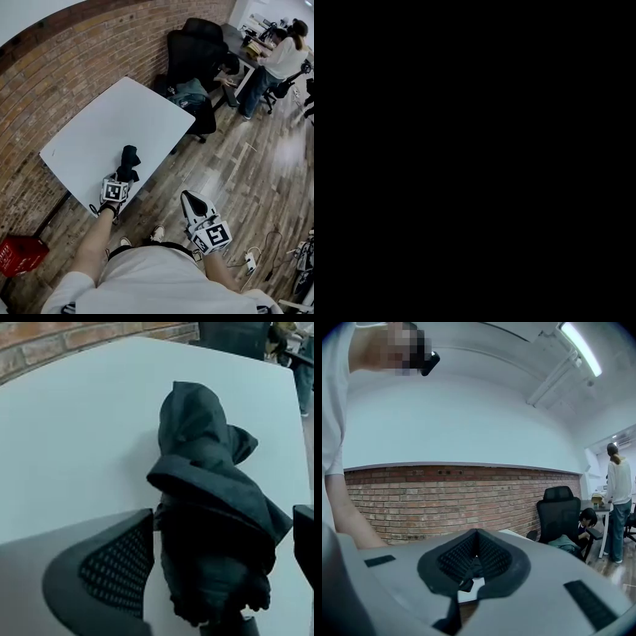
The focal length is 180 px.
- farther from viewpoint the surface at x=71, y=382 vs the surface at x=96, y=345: the surface at x=96, y=345
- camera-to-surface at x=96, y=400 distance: 292 mm
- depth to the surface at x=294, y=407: 251 mm
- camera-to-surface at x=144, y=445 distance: 220 mm
